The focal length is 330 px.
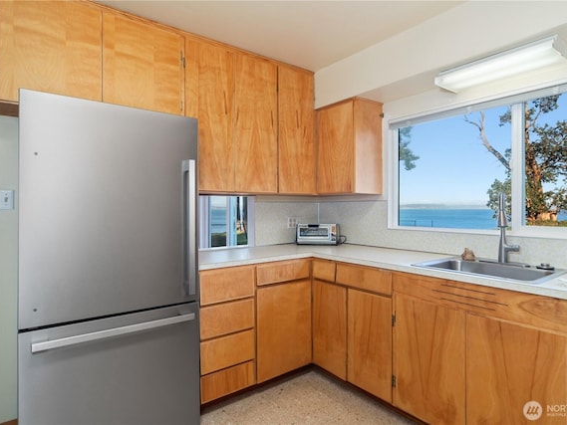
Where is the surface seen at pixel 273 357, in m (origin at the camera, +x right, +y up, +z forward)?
(-0.07, -1.03, 2.35)

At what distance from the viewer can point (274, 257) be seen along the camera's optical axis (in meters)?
2.37

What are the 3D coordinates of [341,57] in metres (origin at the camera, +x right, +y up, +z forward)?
(0.46, 1.24, 2.63)

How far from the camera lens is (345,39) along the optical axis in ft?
7.66

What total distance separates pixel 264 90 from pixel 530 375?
244cm

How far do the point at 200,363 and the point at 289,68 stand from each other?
234 cm

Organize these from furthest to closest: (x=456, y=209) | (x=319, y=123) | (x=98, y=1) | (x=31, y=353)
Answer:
(x=319, y=123) > (x=456, y=209) > (x=98, y=1) > (x=31, y=353)

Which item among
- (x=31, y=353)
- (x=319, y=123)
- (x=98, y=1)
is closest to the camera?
(x=31, y=353)

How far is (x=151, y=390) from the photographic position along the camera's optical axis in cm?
176

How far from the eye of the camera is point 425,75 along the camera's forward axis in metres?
2.14

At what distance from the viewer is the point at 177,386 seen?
184 cm

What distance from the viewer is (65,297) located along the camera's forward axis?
1543 mm

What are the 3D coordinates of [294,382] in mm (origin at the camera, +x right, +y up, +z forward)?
(84, -1264, 2454)

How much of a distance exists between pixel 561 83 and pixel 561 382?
5.11 feet

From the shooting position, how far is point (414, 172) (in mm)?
2718

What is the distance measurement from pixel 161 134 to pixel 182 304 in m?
0.93

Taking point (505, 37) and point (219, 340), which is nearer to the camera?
point (505, 37)

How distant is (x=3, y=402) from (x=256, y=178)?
2.07 meters

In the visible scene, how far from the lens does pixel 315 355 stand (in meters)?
2.53

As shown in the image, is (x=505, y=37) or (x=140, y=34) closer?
(x=505, y=37)

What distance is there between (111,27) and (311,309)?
2281 millimetres

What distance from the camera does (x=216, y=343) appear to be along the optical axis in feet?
6.94

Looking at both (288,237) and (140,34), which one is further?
(288,237)
